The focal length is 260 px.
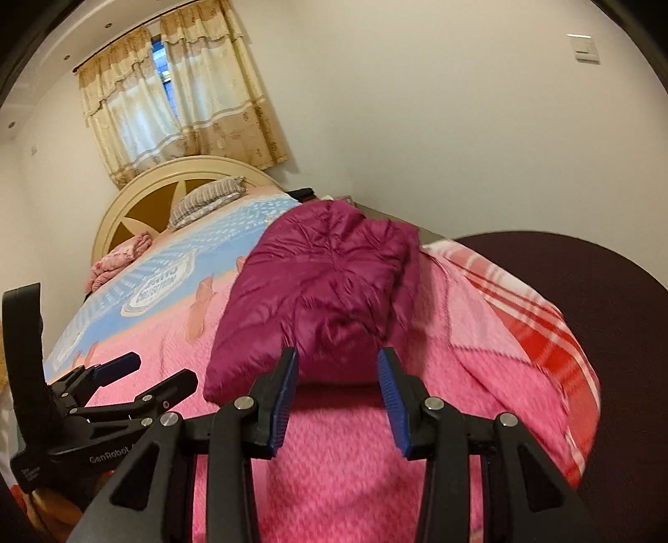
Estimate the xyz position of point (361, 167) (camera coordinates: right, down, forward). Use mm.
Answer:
(196, -933, 1847)

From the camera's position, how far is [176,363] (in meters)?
0.34

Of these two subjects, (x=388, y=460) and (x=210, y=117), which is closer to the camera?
(x=388, y=460)

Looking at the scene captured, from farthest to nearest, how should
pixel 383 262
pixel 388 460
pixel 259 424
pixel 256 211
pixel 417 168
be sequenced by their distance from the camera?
1. pixel 417 168
2. pixel 256 211
3. pixel 383 262
4. pixel 388 460
5. pixel 259 424

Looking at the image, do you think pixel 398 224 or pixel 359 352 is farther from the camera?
pixel 398 224

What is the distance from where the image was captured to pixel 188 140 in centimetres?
150.3

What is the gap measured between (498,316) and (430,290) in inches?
3.81

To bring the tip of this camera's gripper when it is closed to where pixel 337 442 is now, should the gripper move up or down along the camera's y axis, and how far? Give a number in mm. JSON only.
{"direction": "down", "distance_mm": 101}

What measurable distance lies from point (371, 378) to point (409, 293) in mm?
99

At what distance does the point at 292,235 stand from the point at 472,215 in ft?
3.59

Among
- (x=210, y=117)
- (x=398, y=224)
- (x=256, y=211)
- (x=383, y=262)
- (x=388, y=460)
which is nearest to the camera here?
(x=388, y=460)

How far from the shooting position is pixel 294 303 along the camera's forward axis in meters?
0.23

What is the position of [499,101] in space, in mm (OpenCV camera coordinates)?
(609, -692, 619)

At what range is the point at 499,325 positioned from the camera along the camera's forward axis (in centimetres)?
23.4

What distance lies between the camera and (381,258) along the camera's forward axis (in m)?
0.28

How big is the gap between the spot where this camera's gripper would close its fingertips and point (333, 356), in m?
0.08

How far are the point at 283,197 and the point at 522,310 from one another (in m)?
1.23

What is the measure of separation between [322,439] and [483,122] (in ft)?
3.75

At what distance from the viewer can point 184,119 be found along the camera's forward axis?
1.41 m

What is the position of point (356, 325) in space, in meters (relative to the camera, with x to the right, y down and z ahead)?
(0.016, 0.031, 0.208)

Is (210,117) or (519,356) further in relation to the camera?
(210,117)

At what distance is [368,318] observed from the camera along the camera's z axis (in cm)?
21.8

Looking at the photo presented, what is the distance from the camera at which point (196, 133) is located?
1.52m

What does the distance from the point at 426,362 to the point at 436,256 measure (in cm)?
17.9

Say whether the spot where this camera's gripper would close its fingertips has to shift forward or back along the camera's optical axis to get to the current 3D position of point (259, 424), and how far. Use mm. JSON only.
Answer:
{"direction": "back", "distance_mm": 60}

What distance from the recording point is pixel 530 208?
0.77 metres

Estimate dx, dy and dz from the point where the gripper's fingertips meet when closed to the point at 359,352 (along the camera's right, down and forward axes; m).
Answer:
(0.018, 0.017, 0.077)
